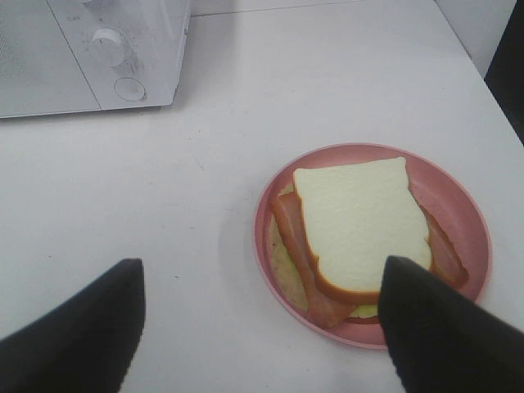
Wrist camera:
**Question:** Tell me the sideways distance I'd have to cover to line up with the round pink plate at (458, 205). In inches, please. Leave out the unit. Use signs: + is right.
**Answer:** 7.5

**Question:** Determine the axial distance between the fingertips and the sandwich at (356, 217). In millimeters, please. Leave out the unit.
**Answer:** 221

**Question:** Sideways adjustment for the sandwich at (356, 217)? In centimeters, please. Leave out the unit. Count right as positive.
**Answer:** 8.8

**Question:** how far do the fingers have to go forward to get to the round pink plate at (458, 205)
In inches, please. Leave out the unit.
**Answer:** 9.8

